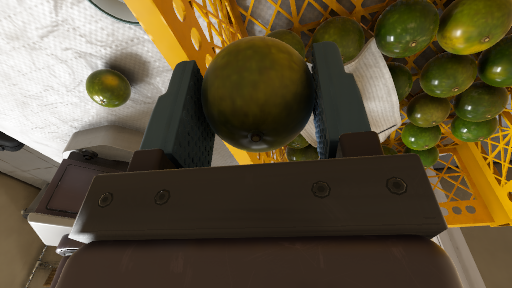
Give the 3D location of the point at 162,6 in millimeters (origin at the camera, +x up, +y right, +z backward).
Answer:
(75, -51, -135)

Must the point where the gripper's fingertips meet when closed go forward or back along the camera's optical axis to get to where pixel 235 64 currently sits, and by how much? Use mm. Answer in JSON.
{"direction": "back", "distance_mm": 31}

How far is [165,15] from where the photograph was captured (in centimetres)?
13.7

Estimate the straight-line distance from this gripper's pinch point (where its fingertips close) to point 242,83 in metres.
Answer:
0.034

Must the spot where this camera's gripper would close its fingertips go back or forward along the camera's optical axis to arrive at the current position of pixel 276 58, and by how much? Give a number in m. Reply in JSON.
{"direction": "back", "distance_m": 0.031}

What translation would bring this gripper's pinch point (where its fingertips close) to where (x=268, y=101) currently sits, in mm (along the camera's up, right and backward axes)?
(-15, 3, 32)

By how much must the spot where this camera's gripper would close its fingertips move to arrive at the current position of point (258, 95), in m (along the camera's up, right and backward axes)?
(-0.013, 0.000, 0.033)

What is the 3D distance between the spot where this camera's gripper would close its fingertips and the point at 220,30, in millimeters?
126

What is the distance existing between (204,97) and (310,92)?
0.046m

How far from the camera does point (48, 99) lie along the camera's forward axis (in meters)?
0.402

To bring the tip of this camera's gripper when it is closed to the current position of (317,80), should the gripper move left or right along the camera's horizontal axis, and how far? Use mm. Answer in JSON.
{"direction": "right", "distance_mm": 23}

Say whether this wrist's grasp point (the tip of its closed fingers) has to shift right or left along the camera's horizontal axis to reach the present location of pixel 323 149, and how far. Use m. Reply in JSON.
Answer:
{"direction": "right", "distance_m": 0.024}

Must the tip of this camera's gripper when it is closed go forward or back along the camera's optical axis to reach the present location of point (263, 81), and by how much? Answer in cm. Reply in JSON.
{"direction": "back", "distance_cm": 3.3}

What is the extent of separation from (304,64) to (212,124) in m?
0.048

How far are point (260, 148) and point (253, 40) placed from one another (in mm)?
46

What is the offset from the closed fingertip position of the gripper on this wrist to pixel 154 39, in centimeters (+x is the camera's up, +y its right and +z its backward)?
(2.9, -6.1, -1.8)

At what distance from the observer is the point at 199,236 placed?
0.206 ft

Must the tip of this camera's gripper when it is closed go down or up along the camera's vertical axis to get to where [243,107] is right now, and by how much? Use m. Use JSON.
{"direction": "down", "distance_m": 0.017}

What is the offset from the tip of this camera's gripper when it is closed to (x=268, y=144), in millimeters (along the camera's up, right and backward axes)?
(-32, 4, 17)

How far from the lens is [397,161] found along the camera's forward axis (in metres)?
0.063
